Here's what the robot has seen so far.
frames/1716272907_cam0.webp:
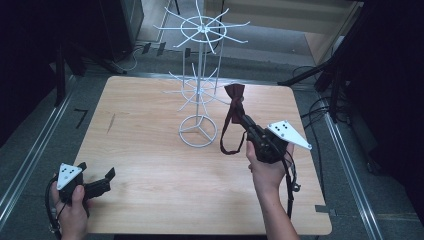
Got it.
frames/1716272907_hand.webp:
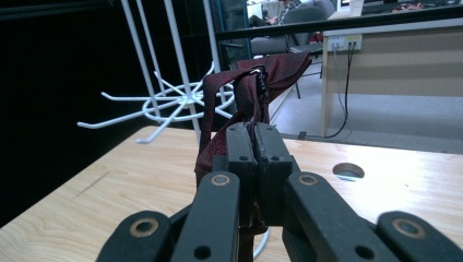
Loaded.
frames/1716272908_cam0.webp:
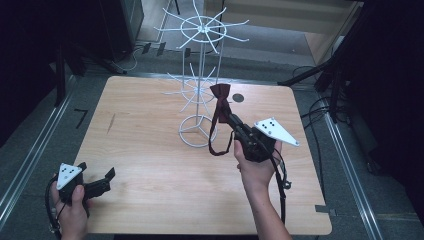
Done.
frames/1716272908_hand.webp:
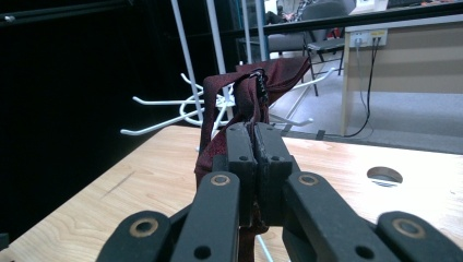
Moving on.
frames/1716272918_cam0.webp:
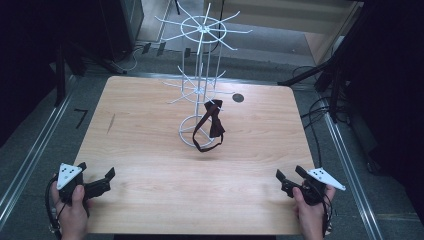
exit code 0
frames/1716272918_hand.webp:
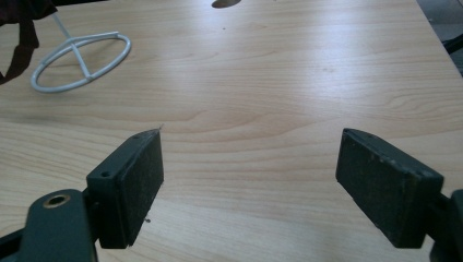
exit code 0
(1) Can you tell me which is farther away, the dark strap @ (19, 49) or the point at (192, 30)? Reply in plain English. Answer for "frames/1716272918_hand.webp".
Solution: I think the point at (192, 30).
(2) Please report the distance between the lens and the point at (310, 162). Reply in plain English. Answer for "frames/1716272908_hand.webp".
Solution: 447 mm.
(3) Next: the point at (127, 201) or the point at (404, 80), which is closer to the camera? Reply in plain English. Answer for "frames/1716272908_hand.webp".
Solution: The point at (127, 201) is nearer.
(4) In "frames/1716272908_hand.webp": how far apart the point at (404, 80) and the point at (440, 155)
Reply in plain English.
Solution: The distance is about 1080 mm.
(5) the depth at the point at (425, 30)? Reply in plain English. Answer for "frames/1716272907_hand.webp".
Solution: Roughly 1122 mm from the viewpoint.
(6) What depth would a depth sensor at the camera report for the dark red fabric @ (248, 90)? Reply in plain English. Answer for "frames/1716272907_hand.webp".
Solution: Somewhere near 126 mm.
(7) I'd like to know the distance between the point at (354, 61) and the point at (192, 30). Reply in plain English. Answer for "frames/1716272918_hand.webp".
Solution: About 218 mm.
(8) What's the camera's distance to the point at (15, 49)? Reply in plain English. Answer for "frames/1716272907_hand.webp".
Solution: The camera is 844 mm from the point at (15, 49).
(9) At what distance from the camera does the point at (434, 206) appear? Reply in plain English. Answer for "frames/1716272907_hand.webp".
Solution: Its depth is about 323 mm.
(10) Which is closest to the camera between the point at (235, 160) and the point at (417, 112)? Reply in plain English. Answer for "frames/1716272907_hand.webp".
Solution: Pretty sure it's the point at (235, 160).
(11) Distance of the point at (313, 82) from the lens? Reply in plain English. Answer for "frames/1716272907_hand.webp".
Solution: Depth: 2616 mm.
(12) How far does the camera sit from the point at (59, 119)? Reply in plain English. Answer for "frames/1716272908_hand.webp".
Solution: Somewhere near 937 mm.
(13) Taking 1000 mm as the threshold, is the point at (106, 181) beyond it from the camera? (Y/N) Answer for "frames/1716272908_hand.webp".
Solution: N
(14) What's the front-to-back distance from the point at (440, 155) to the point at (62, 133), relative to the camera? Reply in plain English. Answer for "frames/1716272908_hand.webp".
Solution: The point at (62, 133) is farther by 554 mm.
